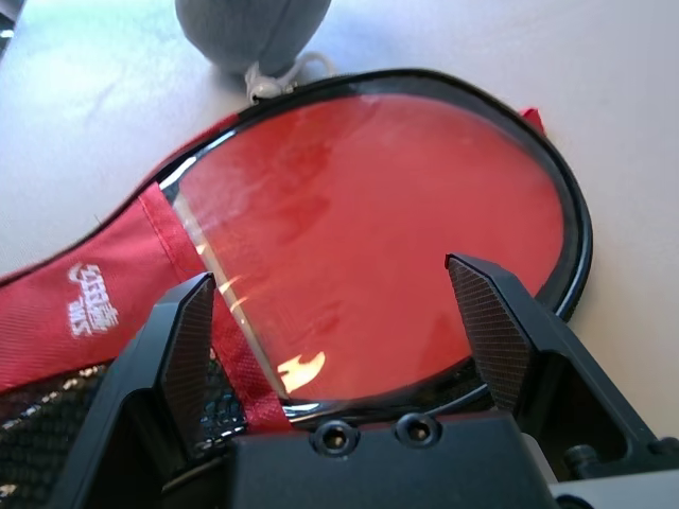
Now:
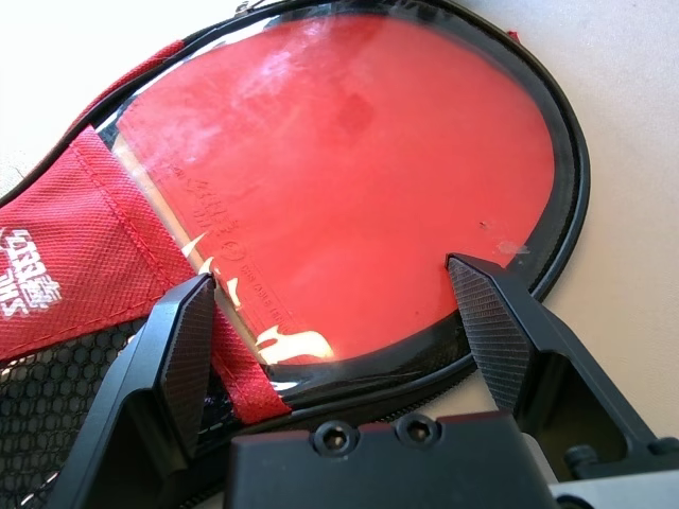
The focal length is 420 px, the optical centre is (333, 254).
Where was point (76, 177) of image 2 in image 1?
[141, 224]
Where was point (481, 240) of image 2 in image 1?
hidden
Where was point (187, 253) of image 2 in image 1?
[223, 291]
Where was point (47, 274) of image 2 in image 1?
[109, 302]
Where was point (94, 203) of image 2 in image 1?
[153, 246]
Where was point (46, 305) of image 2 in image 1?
[105, 328]
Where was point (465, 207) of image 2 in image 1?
hidden
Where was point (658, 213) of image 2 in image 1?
[656, 287]
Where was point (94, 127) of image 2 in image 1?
[159, 183]
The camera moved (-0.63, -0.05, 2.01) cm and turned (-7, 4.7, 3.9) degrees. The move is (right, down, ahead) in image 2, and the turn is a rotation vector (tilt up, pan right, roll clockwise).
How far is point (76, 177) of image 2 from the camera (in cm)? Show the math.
Same point in image 1: (141, 224)
Lens distortion: small
Without the rotation = (141, 224) rotated by (7, -4.7, -3.9) degrees = (91, 185)
Shift in x = 91 - 76 = 15 px
Pixels from centre = 91 - 333 = -242 px
Depth = (focal length · move right - pixels from centre · move ahead) / shift = (420 · (-0.63) - (-242) · 2.01) / 15 = (-264.6 - (-486.42)) / 15 = 221.82 / 15 = 14.8 cm
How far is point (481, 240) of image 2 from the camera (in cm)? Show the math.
Same point in image 1: hidden, so can't triangulate
Depth ≈ 13.8 cm
